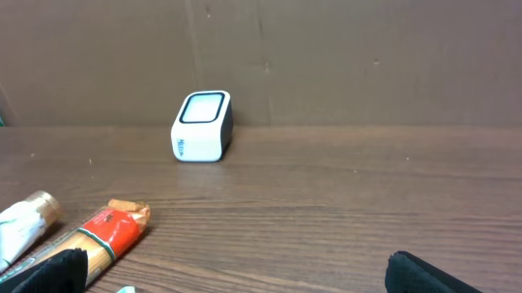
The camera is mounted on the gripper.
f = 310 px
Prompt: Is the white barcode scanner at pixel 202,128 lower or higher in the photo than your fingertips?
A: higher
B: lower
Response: A

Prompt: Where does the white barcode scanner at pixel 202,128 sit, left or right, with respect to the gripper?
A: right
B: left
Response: B

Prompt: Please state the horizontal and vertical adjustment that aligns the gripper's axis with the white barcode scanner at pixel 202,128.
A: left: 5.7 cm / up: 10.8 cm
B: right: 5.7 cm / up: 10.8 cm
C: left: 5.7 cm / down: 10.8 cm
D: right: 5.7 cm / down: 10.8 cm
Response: C

